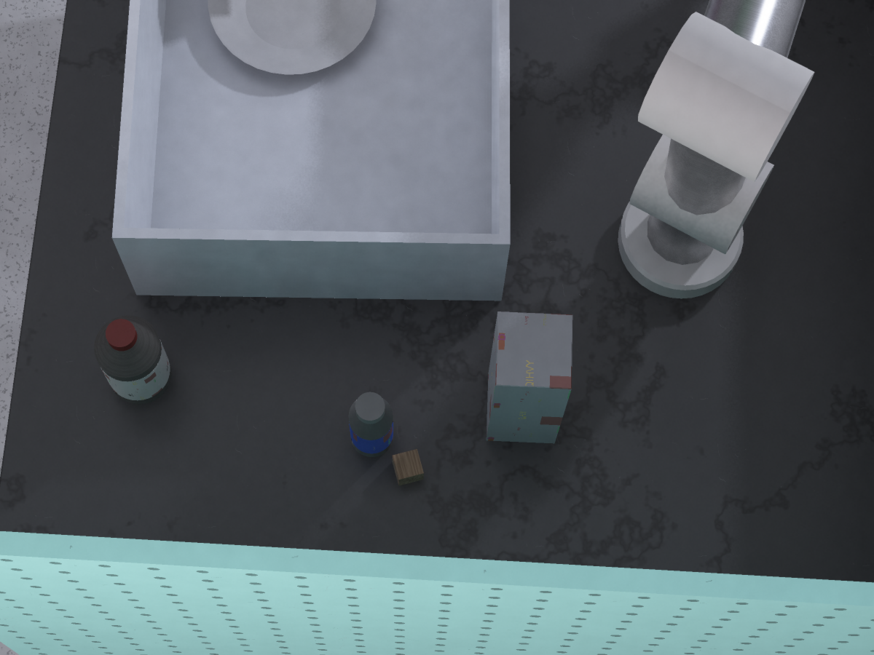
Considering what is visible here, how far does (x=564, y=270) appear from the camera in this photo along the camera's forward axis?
194.3 centimetres

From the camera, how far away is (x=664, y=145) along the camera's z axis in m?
1.760

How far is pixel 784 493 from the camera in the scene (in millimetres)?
1866

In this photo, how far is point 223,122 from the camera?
1.991 metres

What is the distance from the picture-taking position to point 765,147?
1430 mm

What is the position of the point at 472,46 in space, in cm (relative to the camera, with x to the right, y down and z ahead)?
(4.1, -32.5, 202.7)

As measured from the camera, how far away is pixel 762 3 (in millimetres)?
1484

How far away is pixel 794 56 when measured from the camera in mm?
2033

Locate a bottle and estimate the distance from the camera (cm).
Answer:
[371,425], 178.0 cm

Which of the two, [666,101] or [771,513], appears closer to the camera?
[666,101]

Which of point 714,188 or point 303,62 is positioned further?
point 303,62

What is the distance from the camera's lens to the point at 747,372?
1.909 metres

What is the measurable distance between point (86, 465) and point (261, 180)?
372 millimetres

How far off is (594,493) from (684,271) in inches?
10.28

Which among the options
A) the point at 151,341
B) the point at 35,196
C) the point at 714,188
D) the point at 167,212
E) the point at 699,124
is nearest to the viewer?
the point at 699,124

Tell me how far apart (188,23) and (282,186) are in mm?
233

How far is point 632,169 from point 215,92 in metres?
0.481

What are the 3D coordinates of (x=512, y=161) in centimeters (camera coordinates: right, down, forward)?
(8.5, -18.8, 198.5)
